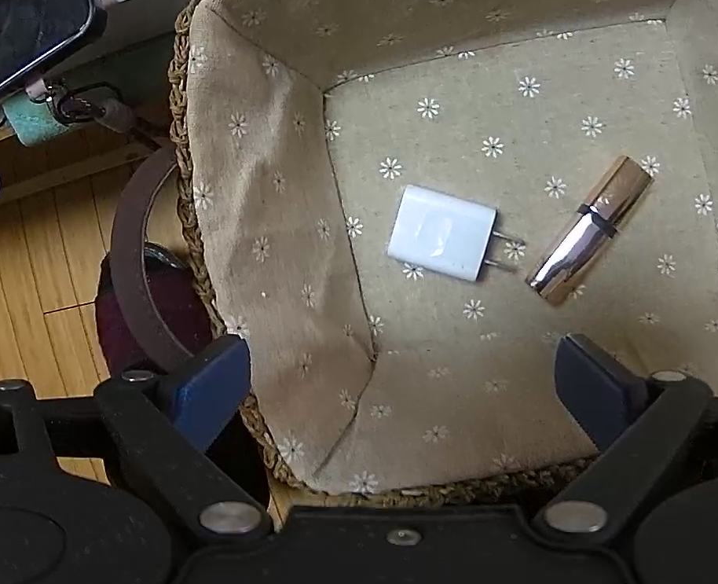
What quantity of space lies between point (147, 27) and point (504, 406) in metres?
0.210

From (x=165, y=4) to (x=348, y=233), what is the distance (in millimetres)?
128

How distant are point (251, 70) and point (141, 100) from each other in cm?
7.7

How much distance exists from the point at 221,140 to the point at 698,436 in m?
0.170

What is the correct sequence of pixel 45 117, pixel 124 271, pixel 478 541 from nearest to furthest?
pixel 478 541
pixel 124 271
pixel 45 117

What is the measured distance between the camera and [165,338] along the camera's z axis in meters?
0.164

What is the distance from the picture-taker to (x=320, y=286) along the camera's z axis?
0.786 ft

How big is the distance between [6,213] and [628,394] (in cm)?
58.6

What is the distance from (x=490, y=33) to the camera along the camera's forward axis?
9.14 inches

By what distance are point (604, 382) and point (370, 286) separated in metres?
0.166

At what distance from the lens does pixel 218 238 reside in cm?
19.1

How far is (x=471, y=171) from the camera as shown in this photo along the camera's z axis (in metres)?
0.251

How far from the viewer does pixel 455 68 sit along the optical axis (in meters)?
0.245

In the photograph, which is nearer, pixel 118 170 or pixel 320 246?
pixel 320 246

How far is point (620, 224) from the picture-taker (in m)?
0.244

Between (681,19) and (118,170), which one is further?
(118,170)

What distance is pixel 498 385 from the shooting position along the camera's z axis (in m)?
0.230

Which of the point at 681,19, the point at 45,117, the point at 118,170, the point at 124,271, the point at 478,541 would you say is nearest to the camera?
the point at 478,541

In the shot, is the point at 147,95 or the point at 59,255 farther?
the point at 59,255

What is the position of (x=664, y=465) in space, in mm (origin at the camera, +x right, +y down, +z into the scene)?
(41, 25, 71)

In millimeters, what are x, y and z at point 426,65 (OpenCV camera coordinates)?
(30, -100, 246)

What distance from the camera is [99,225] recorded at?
0.508 metres

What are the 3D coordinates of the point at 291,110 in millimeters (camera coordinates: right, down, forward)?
(-28, -72, 226)
